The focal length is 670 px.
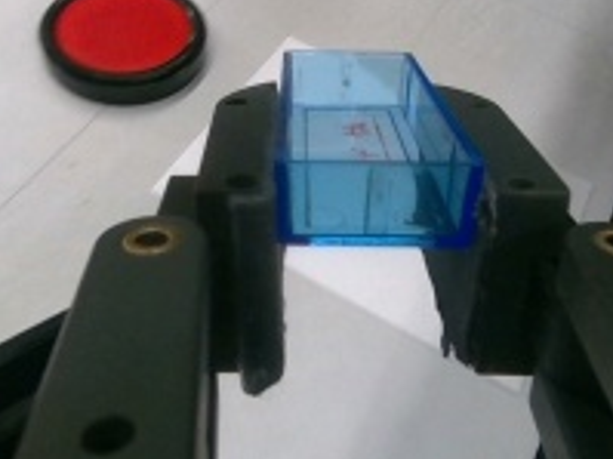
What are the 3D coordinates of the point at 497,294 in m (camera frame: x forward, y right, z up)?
(0.088, 0.025, -0.008)

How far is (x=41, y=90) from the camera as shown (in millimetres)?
271

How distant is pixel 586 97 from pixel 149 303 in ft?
0.969

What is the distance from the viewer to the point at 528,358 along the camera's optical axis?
93mm

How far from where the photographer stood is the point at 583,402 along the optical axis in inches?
3.19

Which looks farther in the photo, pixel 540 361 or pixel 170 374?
pixel 540 361

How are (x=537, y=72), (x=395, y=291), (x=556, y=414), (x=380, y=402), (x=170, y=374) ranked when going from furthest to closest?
(x=537, y=72)
(x=395, y=291)
(x=380, y=402)
(x=556, y=414)
(x=170, y=374)

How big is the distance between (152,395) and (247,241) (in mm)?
30

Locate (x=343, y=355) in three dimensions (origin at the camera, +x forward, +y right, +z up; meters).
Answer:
(0.226, 0.012, -0.042)

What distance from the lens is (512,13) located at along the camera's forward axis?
1.114 feet

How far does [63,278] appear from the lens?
22.8 centimetres

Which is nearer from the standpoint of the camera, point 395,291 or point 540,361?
point 540,361

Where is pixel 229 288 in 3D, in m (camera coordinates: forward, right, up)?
(0.085, -0.010, -0.007)

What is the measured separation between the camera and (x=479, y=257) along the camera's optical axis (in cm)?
8.6

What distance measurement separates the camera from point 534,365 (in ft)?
0.303

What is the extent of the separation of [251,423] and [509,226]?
0.147 m

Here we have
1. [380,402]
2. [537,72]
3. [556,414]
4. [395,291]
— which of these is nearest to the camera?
[556,414]

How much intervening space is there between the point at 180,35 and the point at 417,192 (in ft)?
0.725

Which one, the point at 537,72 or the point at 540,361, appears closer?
the point at 540,361

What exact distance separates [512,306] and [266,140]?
41mm

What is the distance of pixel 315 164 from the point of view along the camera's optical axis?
0.085 m

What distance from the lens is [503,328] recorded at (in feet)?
0.297

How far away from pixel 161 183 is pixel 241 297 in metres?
0.178
